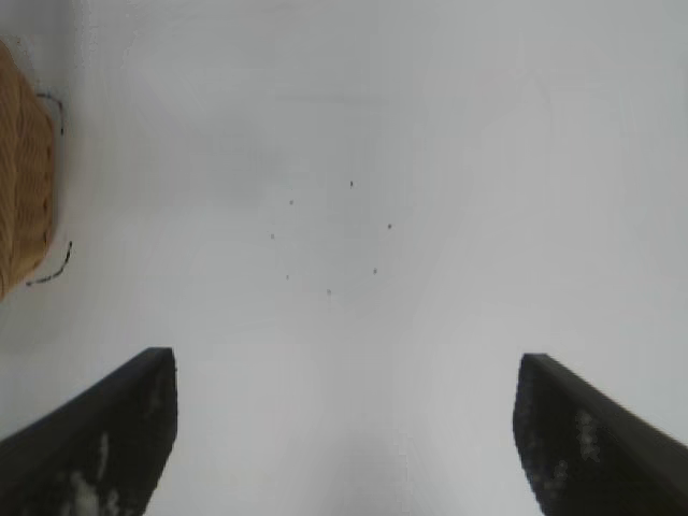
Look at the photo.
Q: Depth estimate for pixel (344, 329), please.
[1] 188 mm [2] 277 mm [3] 410 mm
A: 3
Q: Which of these two is further from the camera: pixel (301, 270), pixel (562, 457)?
[1] pixel (562, 457) [2] pixel (301, 270)
A: 2
Q: what is distance of pixel (306, 241) to the camera
[1] 283 mm [2] 411 mm
A: 2
Q: From where the camera stands, is pixel (397, 248) or pixel (628, 439) closer?
[1] pixel (628, 439) [2] pixel (397, 248)
A: 1
Q: what is distance between pixel (397, 248) and pixel (306, 241)
[1] 68 mm [2] 35 mm
A: 1
